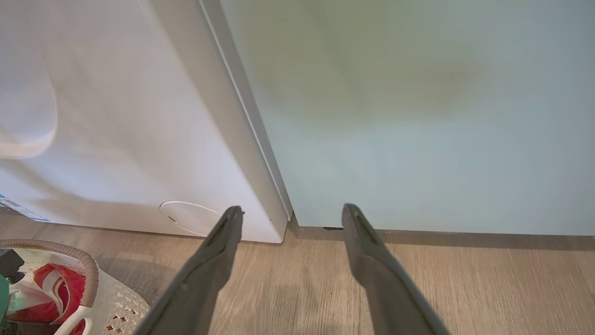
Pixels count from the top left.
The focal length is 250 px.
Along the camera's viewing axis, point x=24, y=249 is 12 in out.
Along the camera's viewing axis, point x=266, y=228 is 13 in out.
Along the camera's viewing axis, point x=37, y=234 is 21 in out.
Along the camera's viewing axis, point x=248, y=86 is 6 in out.
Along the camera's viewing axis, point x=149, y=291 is 15 in out.
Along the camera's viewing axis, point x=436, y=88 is 6 in out.
